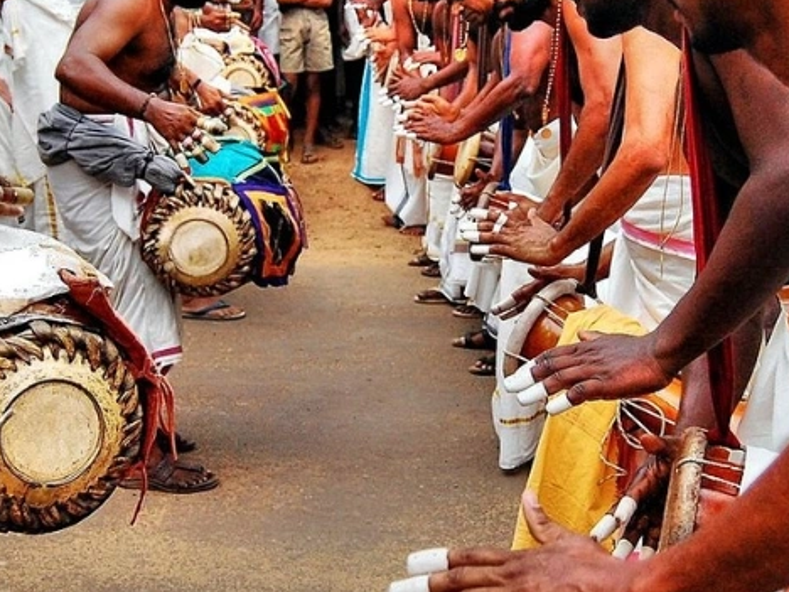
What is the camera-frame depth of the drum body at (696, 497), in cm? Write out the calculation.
Opposite edges: (688, 428), (667, 548)
Real size across the view: about 20.0 cm
Size in the image = sqrt((688 - 667)^2 + (548 - 428)^2) = 122 px
Focal length: about 1540 px
Distance from the camera = focal length * real size / size in the image = 1540 * 20.0 / 122 = 252.5 cm
